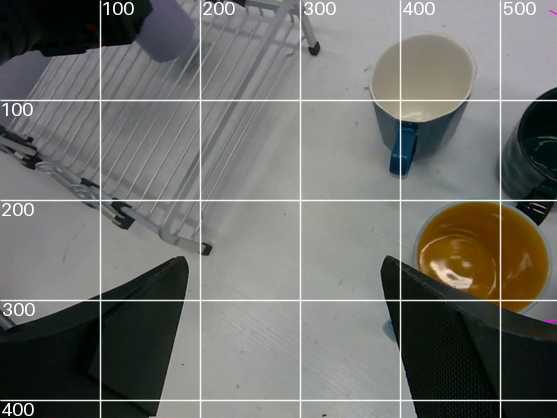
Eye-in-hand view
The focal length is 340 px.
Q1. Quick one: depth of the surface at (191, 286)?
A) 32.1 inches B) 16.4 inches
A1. B

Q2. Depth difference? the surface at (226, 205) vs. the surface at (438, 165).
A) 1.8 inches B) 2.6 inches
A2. B

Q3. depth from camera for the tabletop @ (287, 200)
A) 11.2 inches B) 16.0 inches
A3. B

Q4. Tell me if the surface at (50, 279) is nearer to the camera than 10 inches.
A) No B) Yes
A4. A

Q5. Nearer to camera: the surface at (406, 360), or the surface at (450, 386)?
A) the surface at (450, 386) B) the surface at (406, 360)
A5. A

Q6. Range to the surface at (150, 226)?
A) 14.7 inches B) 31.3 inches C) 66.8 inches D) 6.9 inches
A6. A

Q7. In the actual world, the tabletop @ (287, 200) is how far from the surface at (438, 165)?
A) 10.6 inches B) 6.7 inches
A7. B

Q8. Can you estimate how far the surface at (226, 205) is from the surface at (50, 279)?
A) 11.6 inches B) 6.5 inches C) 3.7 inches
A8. A

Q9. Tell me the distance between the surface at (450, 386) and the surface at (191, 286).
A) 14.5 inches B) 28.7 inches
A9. A

